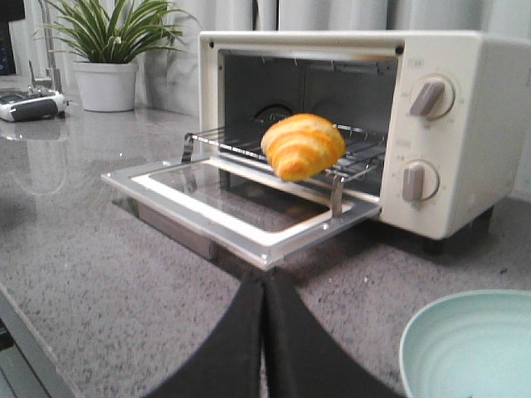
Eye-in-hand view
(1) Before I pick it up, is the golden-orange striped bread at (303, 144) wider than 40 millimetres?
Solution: Yes
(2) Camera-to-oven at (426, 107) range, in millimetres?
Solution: 339
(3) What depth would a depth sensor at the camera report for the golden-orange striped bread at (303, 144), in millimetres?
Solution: 372
